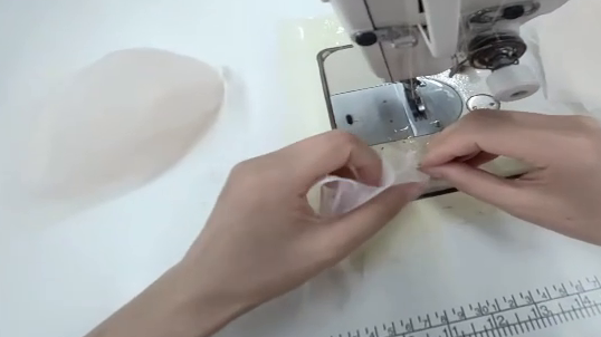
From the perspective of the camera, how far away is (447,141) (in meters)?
0.157

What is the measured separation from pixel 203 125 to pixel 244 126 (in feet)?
0.094

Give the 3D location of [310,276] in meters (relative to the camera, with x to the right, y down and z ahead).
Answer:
(0.007, 0.061, 0.177)

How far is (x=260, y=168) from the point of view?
173mm

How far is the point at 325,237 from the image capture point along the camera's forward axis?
17.3cm

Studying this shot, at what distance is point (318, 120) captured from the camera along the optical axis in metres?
0.283

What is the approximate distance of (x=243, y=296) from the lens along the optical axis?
18.4 centimetres

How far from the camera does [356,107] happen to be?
10.70 inches

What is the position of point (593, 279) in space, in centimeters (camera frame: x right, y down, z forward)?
(16.5, 8.9, 18.4)

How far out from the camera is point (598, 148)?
11.7 cm

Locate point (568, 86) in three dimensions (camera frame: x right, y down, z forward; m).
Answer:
(0.191, -0.075, 0.210)

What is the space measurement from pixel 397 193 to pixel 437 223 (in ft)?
0.217

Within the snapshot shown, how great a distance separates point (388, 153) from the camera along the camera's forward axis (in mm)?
252

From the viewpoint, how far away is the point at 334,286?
0.782ft
